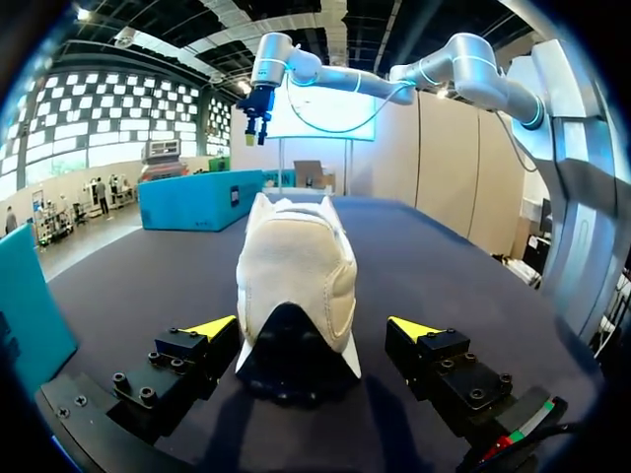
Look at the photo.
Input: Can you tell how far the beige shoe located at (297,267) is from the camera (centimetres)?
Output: It's 9.8 cm away.
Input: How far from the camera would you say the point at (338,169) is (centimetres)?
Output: Roughly 214.0 cm.
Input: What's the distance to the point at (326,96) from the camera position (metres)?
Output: Depth: 1.521 m.
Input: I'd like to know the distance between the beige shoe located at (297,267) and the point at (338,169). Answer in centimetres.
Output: Close to 220.3 cm.
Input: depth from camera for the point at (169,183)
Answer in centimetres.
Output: About 42.9 cm.
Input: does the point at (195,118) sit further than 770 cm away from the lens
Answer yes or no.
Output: No.
